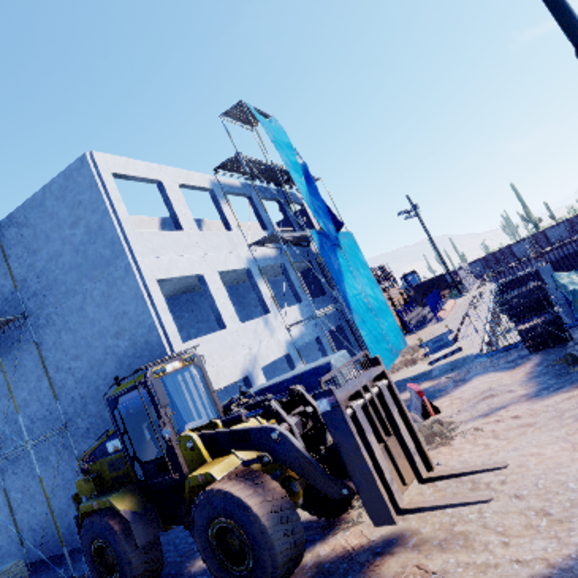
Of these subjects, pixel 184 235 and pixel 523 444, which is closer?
pixel 523 444

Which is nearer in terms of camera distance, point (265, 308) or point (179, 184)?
point (179, 184)

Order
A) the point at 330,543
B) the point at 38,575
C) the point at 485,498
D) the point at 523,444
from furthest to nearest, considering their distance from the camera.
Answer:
the point at 38,575, the point at 523,444, the point at 330,543, the point at 485,498

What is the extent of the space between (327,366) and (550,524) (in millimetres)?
6609

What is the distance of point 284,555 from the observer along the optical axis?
842 cm

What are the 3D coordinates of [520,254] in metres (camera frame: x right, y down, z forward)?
(27.76, -4.59, 66.35)

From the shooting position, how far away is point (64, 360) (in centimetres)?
1673

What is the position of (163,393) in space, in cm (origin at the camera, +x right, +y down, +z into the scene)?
(-262, 211, 1031)

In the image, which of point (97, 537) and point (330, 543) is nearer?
point (330, 543)

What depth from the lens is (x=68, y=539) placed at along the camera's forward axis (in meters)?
17.3

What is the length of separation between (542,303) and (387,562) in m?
12.4

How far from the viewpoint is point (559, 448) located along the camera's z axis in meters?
10.2

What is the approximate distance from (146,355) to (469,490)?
954 centimetres

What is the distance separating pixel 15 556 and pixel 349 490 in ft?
53.9

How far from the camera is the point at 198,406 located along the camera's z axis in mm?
15135

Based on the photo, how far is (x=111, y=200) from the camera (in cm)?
1557

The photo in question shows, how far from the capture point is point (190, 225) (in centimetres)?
1932

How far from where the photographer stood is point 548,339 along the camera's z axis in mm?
17075

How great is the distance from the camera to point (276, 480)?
997cm

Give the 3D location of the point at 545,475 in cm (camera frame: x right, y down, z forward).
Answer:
(411, 302, 924)

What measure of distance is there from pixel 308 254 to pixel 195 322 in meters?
8.56

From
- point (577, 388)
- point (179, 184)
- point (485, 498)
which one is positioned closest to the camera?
point (485, 498)

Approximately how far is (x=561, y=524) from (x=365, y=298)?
848 inches
